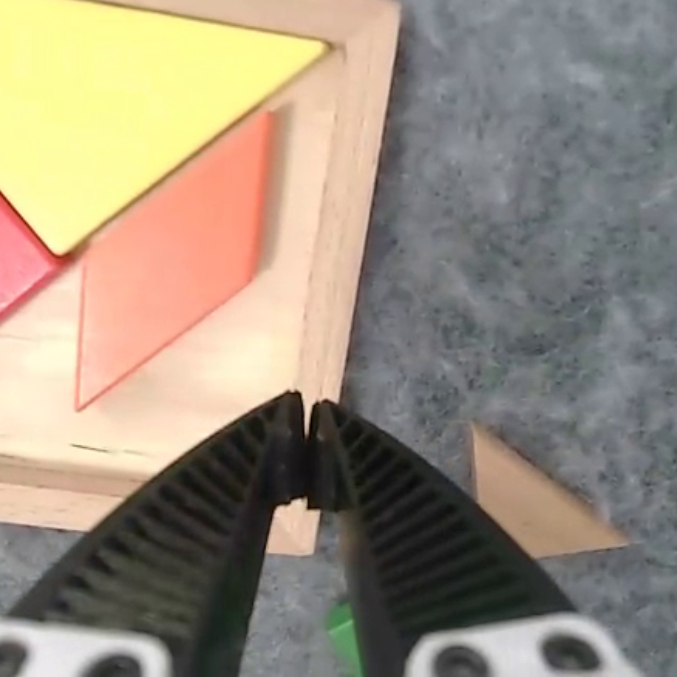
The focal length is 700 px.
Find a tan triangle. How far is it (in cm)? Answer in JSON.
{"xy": [530, 500], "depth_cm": 16.4}
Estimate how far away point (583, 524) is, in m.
0.165
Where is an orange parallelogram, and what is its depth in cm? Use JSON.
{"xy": [176, 252], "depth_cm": 15.2}
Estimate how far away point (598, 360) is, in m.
0.165
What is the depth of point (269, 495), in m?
0.114
